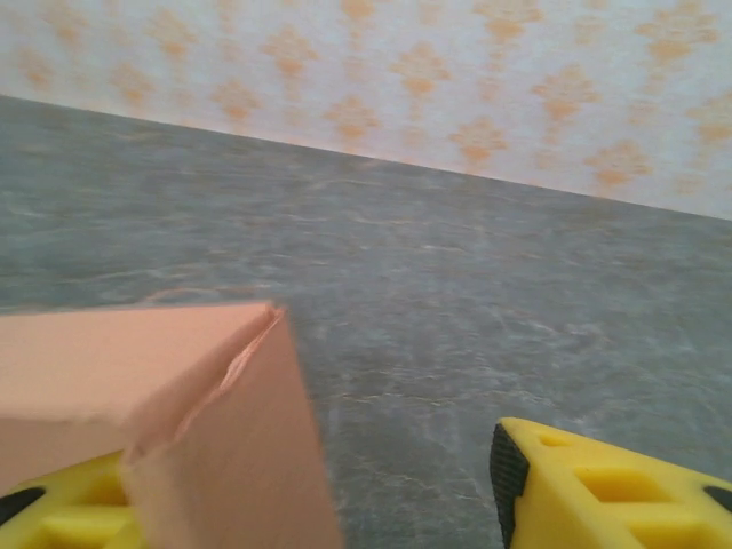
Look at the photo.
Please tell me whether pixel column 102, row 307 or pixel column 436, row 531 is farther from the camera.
pixel column 102, row 307
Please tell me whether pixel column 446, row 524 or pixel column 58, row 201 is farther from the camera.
pixel column 58, row 201
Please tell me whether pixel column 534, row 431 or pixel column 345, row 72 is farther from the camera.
pixel column 345, row 72
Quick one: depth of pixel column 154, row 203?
413 millimeters
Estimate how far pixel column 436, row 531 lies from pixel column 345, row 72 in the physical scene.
427 millimeters
